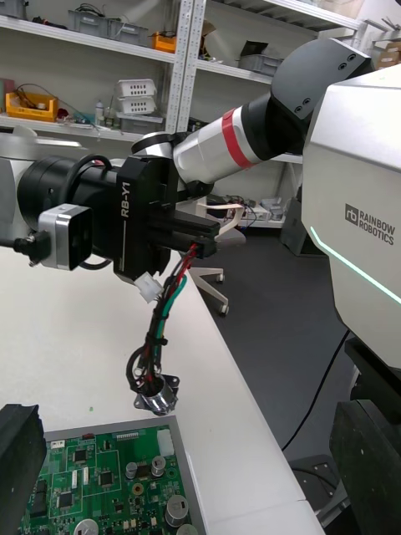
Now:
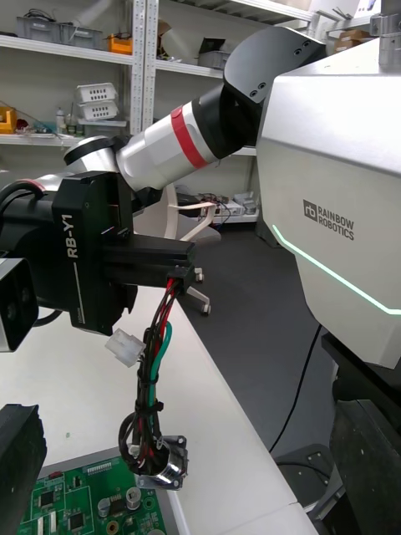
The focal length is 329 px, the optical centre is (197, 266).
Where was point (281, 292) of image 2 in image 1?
[300, 300]
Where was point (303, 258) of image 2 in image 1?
[338, 261]
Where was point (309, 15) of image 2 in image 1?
[356, 23]
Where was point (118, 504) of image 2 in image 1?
[143, 469]
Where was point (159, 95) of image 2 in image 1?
[197, 95]
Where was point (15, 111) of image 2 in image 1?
[57, 101]
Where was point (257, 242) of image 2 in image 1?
[280, 249]
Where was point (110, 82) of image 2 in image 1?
[151, 78]
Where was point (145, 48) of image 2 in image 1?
[188, 47]
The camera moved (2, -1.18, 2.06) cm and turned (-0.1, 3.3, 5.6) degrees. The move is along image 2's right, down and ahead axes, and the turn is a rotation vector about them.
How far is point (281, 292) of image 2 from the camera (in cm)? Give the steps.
Match in image 1: (300, 300)
Lens distortion: small
Corrected for the turn = (300, 300) rotated by (0.1, -3.3, -5.6) degrees = (282, 290)
Parallax in y = 290 − 292 = -2 px, too small to triangulate
Estimated depth ≈ 266.5 cm
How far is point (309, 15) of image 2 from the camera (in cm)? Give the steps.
Match in image 1: (356, 23)
Lens distortion: too large to triangulate
Estimated depth ≈ 273.5 cm
